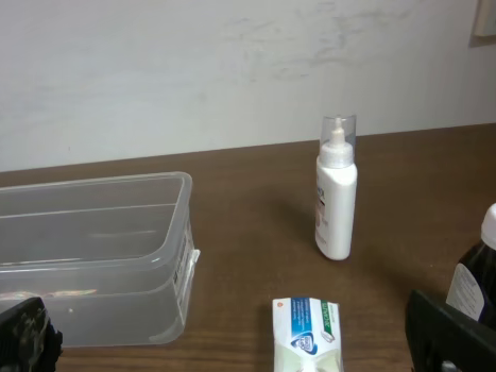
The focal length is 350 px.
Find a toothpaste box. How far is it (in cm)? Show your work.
Pixel: (306, 323)
Endpoints: (274, 340), (340, 339)
Apparent size = sqrt((340 - 274)^2 + (340 - 339)^2) = 66 px
Physical size: about 4.5 cm
Depth = focal length * physical size / apparent size = 350 * 4.5 / 66 = 23.9 cm
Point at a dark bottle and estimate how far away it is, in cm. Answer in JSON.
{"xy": [493, 293], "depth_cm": 21.2}
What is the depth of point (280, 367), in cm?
22.2
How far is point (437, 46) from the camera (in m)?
0.518
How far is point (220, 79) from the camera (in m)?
0.567
